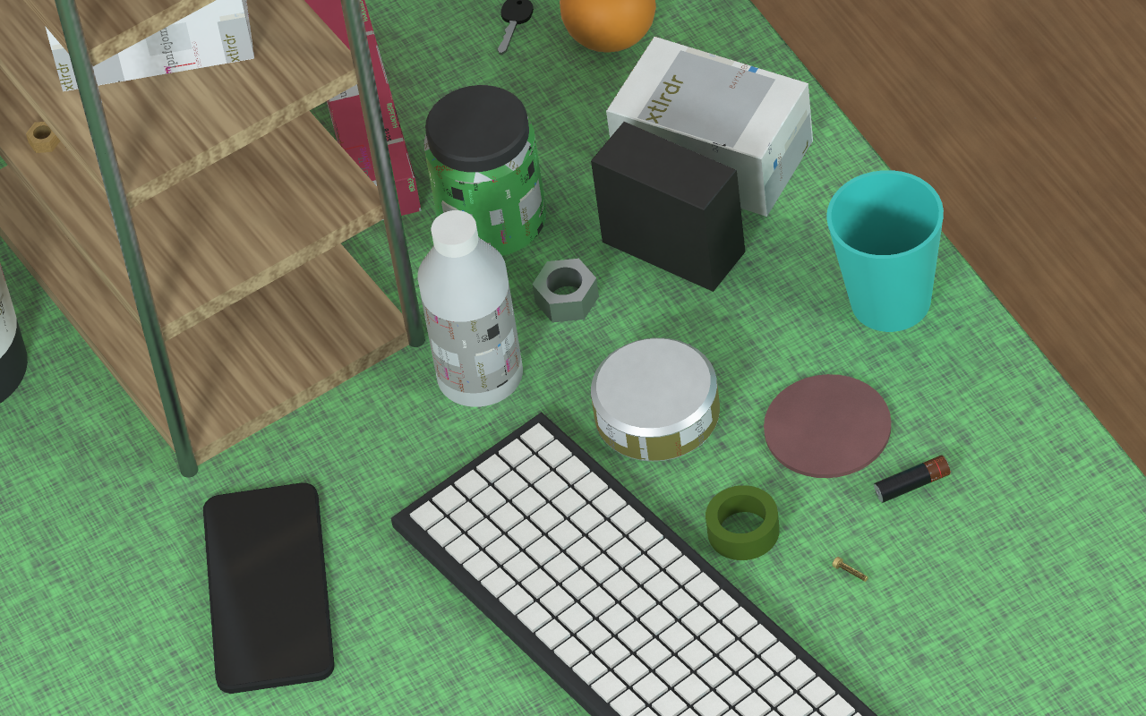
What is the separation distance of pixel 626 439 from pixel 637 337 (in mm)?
109

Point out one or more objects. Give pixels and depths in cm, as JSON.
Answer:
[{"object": "can", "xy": [655, 399], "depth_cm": 307.7}, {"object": "box", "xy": [721, 115], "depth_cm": 319.5}]

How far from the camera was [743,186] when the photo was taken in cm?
320.0

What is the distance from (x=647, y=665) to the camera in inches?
116.81

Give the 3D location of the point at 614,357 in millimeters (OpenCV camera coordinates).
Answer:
(28, 0, 3103)

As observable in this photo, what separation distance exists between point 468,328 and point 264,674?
0.27 meters

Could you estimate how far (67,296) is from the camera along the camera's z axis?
321.2 centimetres

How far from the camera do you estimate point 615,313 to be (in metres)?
3.17

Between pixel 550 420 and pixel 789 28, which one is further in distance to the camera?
pixel 789 28

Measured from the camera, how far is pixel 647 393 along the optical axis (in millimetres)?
3081

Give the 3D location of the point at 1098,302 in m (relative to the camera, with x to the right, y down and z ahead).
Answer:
(0.473, -0.050, 4.138)

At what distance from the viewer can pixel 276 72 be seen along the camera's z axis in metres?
2.96

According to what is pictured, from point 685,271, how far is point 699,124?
4.07 inches

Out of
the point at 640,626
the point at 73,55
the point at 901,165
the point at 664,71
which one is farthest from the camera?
the point at 901,165

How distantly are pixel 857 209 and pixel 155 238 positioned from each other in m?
0.47

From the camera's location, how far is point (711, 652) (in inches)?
116.72

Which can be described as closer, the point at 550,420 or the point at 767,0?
the point at 550,420

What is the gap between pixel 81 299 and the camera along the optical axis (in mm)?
3209
